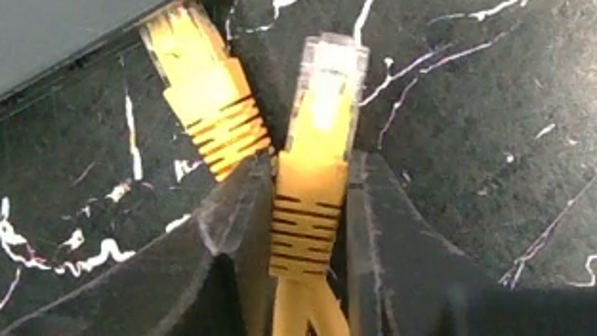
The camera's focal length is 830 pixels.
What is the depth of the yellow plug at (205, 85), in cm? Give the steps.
True size ≈ 1.4 cm
Edges: (172, 106), (239, 65)
Apparent size = √((239 − 172)² + (106 − 65)²) = 79 px
Depth = focal length × true size ÷ apparent size = 830 × 1.4 ÷ 79 = 14.7 cm
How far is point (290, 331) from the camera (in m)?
0.151
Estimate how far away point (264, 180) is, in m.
0.134
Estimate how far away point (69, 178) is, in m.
0.174
